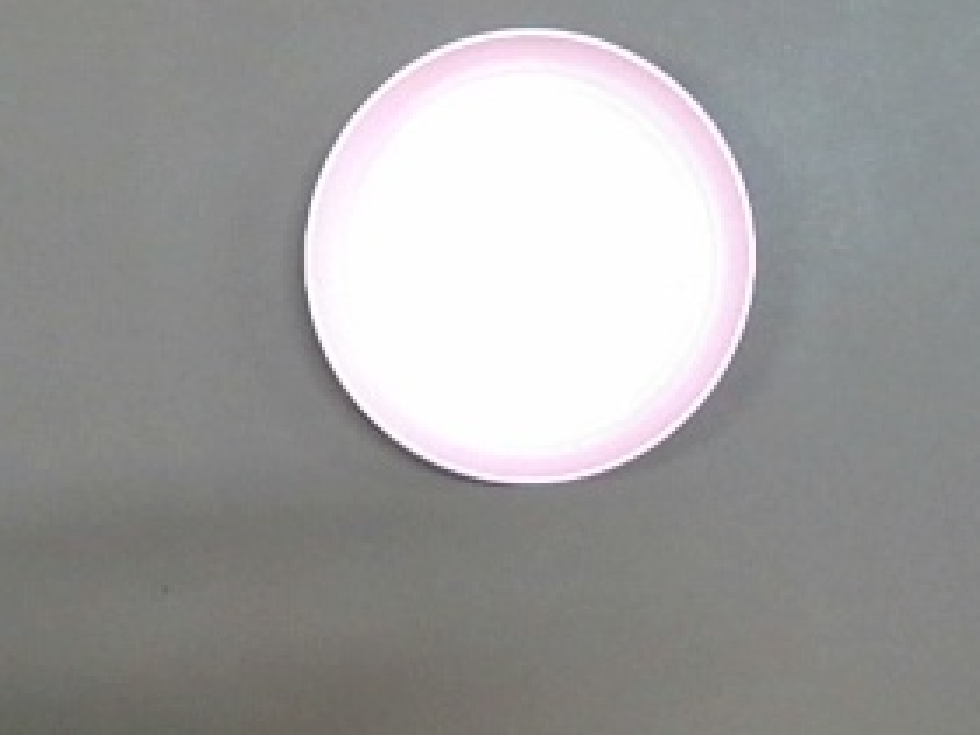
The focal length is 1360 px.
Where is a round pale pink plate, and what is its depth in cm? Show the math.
Location: (530, 215)
Opposite edges: (530, 29), (530, 481)
Span in the image = 481 − 29 = 452 px
Real span ≈ 19.4 cm
Distance from the camera = focal length × real span / span in the image = 1360 × 19.4 / 452 = 58.4 cm
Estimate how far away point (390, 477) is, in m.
0.622
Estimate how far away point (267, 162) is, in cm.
60.6
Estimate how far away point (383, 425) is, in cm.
59.9
